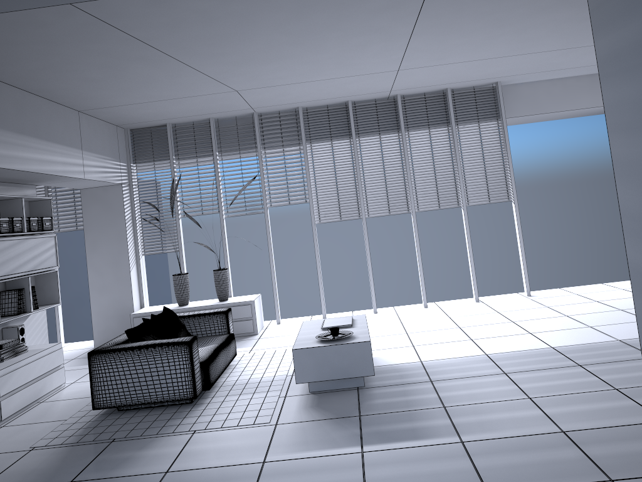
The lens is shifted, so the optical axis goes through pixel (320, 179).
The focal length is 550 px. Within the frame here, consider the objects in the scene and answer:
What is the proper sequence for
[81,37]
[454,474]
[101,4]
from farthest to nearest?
[81,37], [101,4], [454,474]

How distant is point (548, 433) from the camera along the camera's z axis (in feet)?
10.8

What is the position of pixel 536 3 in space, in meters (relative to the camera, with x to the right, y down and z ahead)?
(1.87, -1.53, 4.80)

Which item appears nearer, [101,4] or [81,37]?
[101,4]

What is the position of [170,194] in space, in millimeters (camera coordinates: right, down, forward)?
(-2074, 204, 7631)

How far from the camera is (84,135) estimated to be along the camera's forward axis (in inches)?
268

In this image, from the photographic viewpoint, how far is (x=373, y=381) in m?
4.71

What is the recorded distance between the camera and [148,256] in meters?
19.0

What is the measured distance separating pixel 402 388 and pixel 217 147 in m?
4.83

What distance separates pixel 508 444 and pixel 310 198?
502 cm

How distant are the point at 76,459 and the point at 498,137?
255 inches

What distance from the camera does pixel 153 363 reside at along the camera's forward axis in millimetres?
4581

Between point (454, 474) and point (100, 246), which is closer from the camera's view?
point (454, 474)

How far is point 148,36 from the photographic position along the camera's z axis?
450cm

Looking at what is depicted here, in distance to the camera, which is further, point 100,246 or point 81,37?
point 100,246

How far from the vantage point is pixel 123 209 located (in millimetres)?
7757

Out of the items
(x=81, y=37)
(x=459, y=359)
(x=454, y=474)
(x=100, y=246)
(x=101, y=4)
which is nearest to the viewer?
(x=454, y=474)

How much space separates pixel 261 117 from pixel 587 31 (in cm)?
439

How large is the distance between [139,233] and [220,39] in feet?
14.0

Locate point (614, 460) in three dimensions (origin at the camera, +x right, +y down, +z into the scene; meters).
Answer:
(1.53, 1.47, 2.89)

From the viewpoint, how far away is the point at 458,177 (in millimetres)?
7869

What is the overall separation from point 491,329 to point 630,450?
3.10 m

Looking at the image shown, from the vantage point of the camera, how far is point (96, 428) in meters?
4.32
